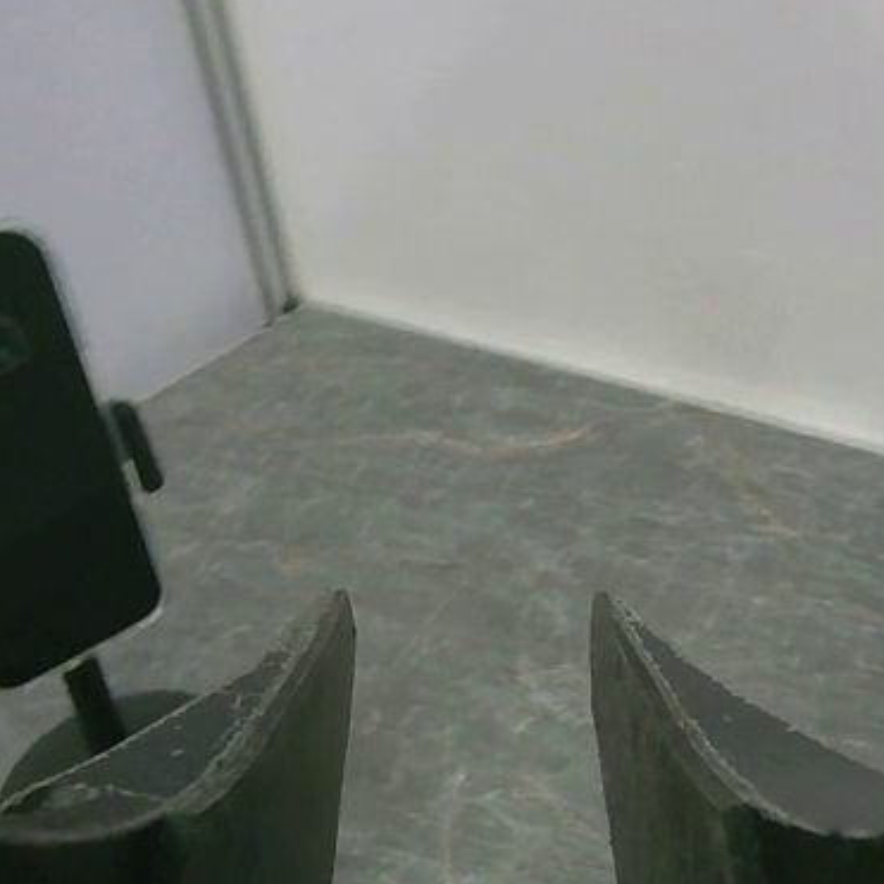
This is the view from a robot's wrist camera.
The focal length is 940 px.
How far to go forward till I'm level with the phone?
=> Depth-wise, along the approach, the phone lies in front of the fingers by 0.117 m.
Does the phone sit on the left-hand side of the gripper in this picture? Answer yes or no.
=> Yes.
